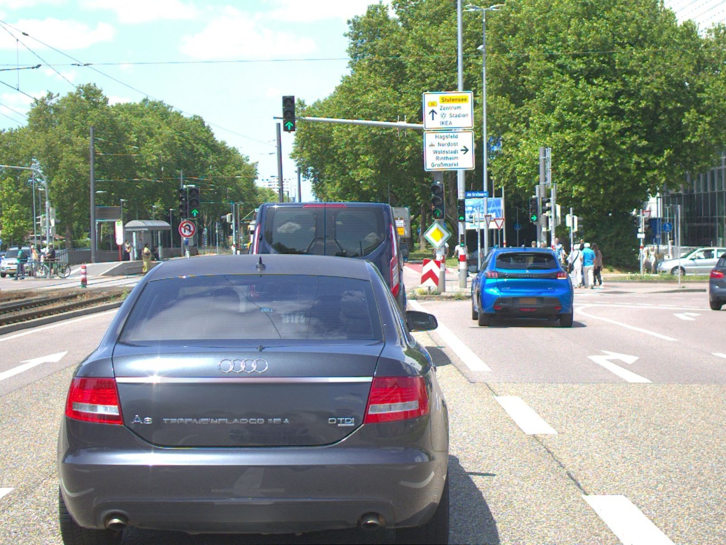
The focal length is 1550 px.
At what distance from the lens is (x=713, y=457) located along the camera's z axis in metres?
11.0

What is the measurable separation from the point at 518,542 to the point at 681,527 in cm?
100

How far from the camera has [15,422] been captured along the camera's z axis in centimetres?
1312

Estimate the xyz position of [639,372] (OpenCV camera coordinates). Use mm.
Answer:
(3234, 1157, 18190)

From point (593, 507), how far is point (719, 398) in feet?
22.3

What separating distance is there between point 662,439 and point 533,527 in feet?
13.1

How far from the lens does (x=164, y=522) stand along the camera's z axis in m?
6.53

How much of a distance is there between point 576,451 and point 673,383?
597cm

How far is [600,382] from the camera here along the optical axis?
16.9 meters

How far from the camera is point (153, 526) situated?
21.4 feet

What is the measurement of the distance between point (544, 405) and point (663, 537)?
21.2ft

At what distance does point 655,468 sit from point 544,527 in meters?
2.33

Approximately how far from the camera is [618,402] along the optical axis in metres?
14.9

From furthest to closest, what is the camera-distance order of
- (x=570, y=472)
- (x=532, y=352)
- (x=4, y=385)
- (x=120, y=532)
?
(x=532, y=352) → (x=4, y=385) → (x=570, y=472) → (x=120, y=532)

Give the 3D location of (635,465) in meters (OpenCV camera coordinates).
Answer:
(1.86, 1.30, 10.59)

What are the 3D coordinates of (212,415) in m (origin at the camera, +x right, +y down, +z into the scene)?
(-0.65, 0.61, 6.69)

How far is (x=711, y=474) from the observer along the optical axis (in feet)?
33.3

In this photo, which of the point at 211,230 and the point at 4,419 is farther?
the point at 211,230

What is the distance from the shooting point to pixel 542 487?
375 inches

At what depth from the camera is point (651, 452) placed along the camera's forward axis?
36.8ft

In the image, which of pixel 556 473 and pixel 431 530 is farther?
pixel 556 473

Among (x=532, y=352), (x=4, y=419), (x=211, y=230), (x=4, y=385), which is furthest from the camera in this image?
(x=211, y=230)

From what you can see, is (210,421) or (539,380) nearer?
(210,421)
